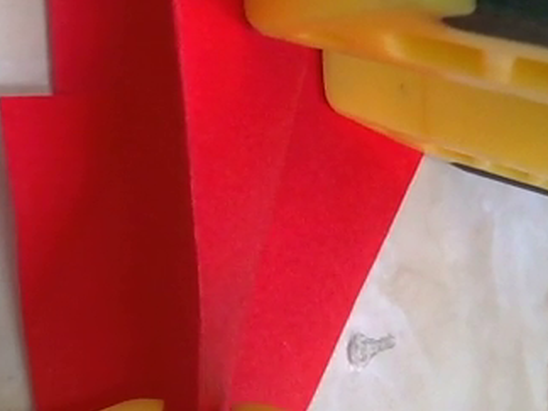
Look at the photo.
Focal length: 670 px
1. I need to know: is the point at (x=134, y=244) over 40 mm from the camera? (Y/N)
Y
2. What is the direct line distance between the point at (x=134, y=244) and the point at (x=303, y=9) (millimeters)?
Roughly 41 mm
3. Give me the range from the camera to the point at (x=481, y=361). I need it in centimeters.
Roughly 16.0 cm
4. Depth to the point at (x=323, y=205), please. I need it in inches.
Roughly 4.9 in
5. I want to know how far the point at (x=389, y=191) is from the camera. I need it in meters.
Roughly 0.139 m
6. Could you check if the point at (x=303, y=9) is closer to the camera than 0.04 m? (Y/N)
N
